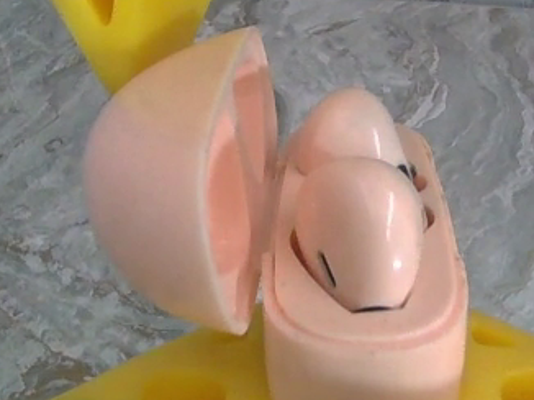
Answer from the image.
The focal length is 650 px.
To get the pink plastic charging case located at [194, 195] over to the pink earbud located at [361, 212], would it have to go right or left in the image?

Right.

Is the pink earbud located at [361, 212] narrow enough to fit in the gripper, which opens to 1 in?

Yep.

